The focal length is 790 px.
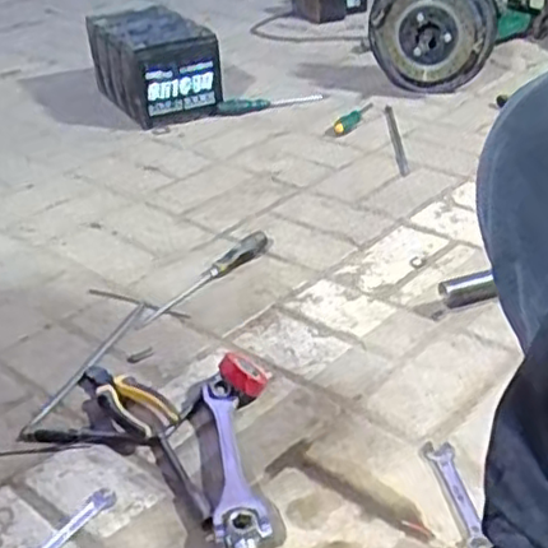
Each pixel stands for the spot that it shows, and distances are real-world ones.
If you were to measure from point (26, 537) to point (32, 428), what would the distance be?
14.0 cm

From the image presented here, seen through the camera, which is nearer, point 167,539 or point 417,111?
point 167,539

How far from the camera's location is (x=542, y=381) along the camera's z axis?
342 millimetres

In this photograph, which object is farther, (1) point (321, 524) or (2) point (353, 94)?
(2) point (353, 94)

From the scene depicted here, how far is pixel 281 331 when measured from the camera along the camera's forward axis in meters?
0.958

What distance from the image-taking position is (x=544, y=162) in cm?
36.5

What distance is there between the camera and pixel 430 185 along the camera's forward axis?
4.139 feet

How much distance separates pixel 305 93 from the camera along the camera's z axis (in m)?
1.688

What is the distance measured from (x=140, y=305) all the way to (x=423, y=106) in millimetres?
823

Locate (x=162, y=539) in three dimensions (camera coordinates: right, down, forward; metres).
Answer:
(-0.098, 0.235, 0.705)

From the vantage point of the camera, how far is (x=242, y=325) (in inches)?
38.24

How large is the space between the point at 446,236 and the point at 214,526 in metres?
0.596

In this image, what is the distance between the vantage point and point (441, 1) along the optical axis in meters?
1.525

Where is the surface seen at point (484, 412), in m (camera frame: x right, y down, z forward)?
(0.221, 0.145, 0.819)

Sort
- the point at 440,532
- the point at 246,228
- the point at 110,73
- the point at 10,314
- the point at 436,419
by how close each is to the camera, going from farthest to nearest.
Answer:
the point at 110,73
the point at 246,228
the point at 10,314
the point at 436,419
the point at 440,532

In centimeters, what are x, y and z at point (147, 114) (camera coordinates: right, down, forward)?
(-23.5, -29.7, 148.6)

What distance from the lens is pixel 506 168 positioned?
0.380 m

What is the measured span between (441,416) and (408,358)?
0.094m

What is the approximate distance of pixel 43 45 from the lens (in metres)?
2.071

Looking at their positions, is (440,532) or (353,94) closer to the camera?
(440,532)

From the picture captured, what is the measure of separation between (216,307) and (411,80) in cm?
79.7

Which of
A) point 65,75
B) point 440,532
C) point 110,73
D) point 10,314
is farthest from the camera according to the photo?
point 65,75

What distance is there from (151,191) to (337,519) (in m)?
0.736
